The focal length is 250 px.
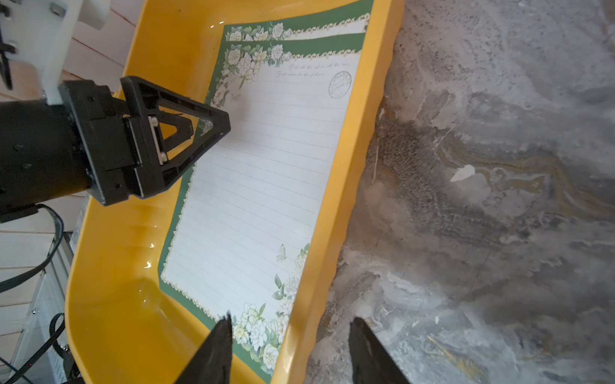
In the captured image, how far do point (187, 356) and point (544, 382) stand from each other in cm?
24.1

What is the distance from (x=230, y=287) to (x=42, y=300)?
487 millimetres

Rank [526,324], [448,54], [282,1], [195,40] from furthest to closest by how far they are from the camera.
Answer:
[195,40], [282,1], [448,54], [526,324]

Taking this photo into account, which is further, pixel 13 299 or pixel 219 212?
pixel 13 299

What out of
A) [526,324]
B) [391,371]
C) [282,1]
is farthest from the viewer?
[282,1]

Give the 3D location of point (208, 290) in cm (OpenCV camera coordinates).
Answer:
(-9.2, 8.4, 22.5)

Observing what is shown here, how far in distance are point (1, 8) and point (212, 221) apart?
177 millimetres

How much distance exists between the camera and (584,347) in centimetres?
12.0

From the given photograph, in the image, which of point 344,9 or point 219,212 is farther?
point 219,212

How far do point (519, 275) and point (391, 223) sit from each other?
0.065 meters

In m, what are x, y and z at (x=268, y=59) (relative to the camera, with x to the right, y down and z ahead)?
(-0.037, -0.115, 0.231)

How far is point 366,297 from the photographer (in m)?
0.166

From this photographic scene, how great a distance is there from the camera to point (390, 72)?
0.588 ft

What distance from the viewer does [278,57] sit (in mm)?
225

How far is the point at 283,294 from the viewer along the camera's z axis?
18.7 centimetres

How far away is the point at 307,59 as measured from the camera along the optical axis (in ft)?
0.685

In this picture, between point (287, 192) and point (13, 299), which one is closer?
point (287, 192)

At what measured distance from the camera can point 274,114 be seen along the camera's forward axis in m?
0.218

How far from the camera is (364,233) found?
0.566ft

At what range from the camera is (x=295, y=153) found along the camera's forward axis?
0.661 ft

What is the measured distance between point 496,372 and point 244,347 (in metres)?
0.161

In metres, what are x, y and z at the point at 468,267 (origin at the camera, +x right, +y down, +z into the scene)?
(0.087, 0.038, 0.143)

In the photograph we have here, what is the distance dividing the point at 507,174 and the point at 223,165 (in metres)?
0.213
